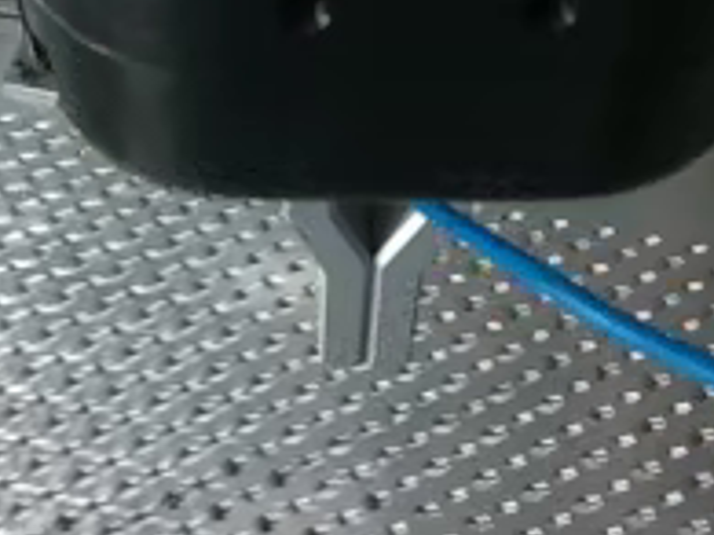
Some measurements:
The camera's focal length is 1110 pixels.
the spot at (503, 280) z distance from camera (centimeters): 50
line length the spot at (514, 294) to the spot at (503, 280) (centimeters): 1
lens-to-spot at (338, 485) distance (centimeters): 45
closest to lens, the spot at (119, 214) or the spot at (214, 481): spot at (214, 481)
